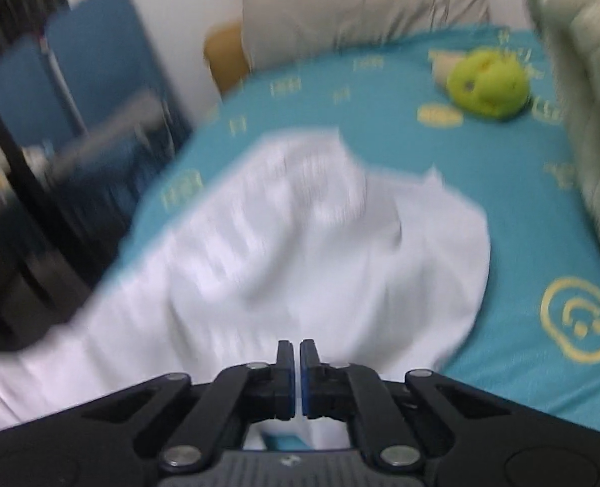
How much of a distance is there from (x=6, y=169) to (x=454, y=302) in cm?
82.1

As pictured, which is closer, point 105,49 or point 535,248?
point 535,248

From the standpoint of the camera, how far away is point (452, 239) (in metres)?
0.239

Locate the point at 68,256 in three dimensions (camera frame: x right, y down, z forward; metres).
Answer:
(-0.552, 0.025, 0.767)

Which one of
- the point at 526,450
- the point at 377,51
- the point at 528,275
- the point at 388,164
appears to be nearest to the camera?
the point at 526,450

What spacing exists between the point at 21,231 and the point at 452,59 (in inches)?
50.68

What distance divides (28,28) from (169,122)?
3.001ft

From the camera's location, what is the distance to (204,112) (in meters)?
1.226

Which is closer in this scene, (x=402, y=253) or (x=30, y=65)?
(x=402, y=253)

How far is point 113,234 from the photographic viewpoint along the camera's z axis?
1.046 m

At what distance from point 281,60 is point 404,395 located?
0.994 m

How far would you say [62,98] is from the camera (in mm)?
1135

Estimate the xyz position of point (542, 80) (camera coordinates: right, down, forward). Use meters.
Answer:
(0.433, -0.295, 0.518)

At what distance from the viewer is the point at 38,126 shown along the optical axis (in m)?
1.144

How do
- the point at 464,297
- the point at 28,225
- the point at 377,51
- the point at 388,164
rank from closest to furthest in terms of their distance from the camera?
the point at 464,297
the point at 388,164
the point at 377,51
the point at 28,225

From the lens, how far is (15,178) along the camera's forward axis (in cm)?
61.8

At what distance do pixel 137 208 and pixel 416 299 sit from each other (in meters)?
0.937

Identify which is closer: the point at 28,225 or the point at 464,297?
the point at 464,297

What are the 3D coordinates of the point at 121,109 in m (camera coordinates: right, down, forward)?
(-0.626, -0.482, 1.151)

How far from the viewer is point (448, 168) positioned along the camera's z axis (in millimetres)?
390

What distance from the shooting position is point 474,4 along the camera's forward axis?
0.752 metres

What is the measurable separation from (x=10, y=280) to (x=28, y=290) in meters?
0.222

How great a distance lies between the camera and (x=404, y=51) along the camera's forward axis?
794 millimetres
